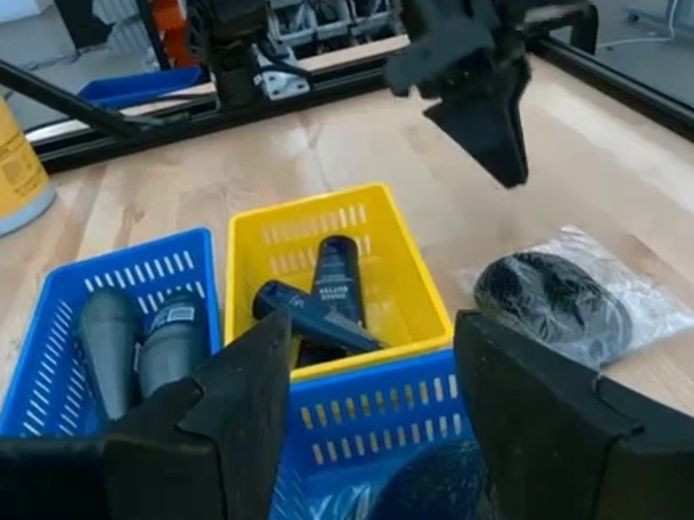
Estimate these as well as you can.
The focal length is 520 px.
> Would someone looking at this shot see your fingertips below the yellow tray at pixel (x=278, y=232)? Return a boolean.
true
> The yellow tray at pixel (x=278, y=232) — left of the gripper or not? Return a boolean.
true
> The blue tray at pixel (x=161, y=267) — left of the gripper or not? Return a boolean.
true
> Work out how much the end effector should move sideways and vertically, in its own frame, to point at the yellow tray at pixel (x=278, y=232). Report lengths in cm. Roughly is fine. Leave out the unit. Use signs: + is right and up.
-4, -6
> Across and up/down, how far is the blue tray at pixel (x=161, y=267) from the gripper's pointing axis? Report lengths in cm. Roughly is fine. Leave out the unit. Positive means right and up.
-12, -8
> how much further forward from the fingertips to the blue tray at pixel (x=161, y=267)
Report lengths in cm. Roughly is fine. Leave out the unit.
23
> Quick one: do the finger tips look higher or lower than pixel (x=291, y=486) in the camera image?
higher
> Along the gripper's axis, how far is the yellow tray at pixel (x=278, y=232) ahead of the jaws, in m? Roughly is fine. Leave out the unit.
0.25
